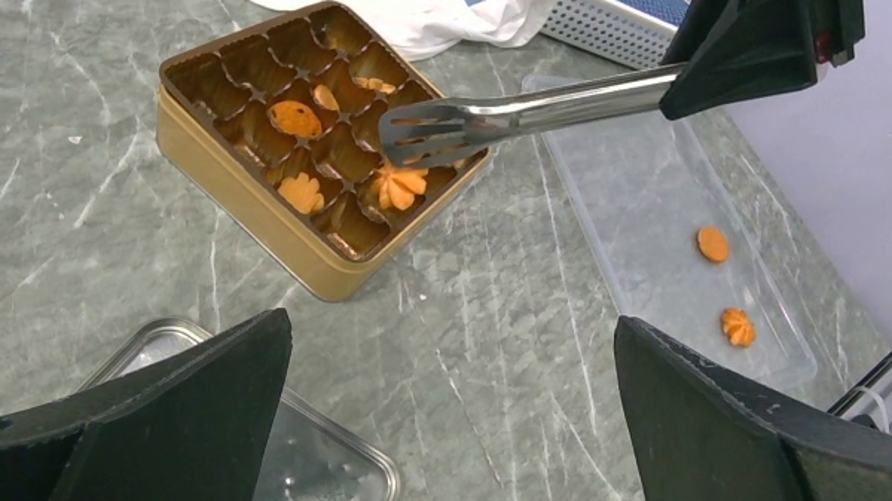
Input: jaws right of the square golden-brown divided tin at [219, 89]? Yes or no?
Output: Yes.
Input: Should the gripper move to the right or to the left in order to pull away from the metal tray at [324, 500]?
Output: Right.
Input: Please state whether the square golden-brown divided tin at [219, 89] is down or up from the metal tray at [324, 500] in the image frame.
Output: Up.
